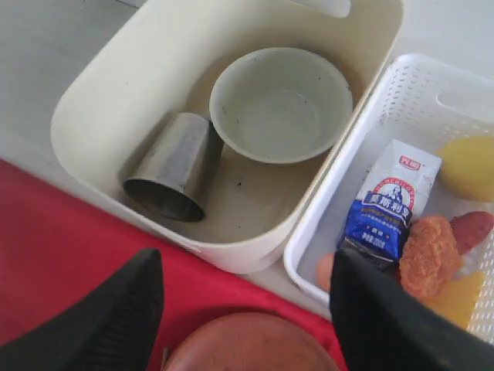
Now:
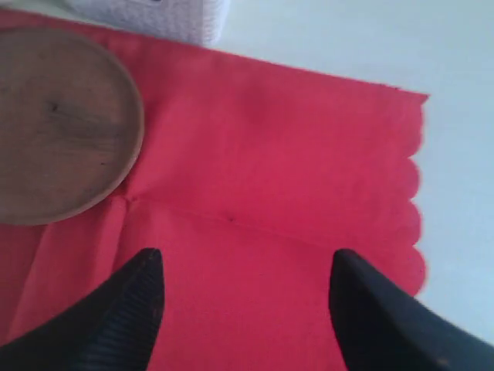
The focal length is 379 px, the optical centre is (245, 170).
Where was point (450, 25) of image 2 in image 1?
out of view
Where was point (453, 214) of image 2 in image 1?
out of view
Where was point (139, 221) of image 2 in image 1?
out of view
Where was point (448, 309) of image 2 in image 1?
out of view
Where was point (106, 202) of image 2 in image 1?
out of view
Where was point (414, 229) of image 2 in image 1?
out of view
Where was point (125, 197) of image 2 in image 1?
out of view
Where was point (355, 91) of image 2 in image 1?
out of view
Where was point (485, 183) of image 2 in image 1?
out of view
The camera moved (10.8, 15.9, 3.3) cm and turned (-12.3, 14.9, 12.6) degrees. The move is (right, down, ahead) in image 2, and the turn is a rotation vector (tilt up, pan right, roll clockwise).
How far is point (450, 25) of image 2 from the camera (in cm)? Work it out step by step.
Same point in image 1: out of view, so can't triangulate
Depth: about 35.4 cm
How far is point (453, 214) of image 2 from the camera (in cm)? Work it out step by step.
Same point in image 1: out of view, so can't triangulate
Depth: about 30.1 cm
